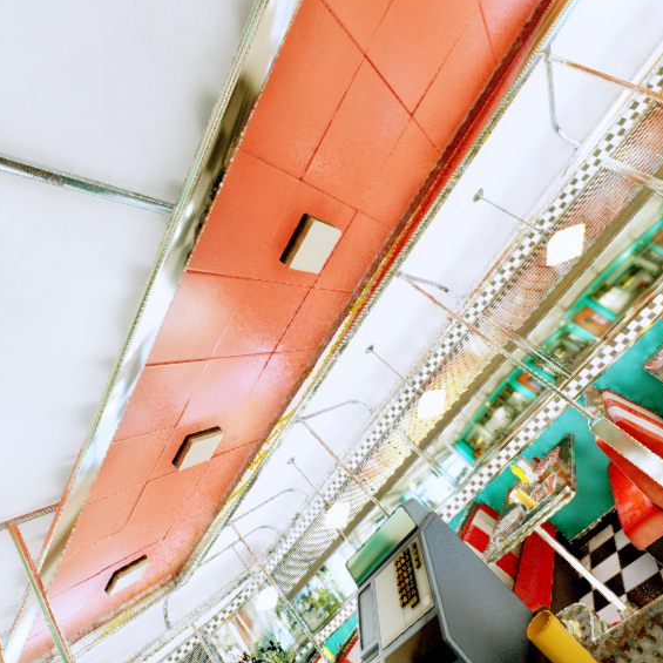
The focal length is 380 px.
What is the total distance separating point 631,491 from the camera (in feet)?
10.0

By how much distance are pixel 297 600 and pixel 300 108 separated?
7457 mm

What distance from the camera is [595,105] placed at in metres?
3.98

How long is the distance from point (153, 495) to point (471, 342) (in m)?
3.96

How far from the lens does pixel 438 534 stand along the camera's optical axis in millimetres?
1119

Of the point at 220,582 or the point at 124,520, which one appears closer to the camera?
the point at 124,520

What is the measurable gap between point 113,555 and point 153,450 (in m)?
1.58

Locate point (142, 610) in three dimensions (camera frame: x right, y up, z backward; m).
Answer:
(-2.33, -3.46, -4.53)

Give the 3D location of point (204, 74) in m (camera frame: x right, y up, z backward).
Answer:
(-0.45, 0.91, -1.37)

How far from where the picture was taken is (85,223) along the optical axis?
1.40m

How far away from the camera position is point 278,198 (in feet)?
7.00

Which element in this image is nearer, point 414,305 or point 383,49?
point 383,49

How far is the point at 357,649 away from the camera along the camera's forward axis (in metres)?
4.37

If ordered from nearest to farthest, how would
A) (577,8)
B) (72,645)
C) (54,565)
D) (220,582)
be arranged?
(54,565) → (577,8) → (72,645) → (220,582)

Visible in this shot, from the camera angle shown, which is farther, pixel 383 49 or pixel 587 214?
pixel 587 214

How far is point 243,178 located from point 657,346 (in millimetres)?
4341

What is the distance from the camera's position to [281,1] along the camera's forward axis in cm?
131

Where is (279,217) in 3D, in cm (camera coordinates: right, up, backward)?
(-30, 66, -223)

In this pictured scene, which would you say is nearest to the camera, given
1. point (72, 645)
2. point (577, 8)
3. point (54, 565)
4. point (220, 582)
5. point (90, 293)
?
point (90, 293)

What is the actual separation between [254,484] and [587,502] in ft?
12.5

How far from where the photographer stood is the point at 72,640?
158 inches

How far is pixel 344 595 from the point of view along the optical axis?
5951 mm

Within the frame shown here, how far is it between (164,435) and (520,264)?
419cm
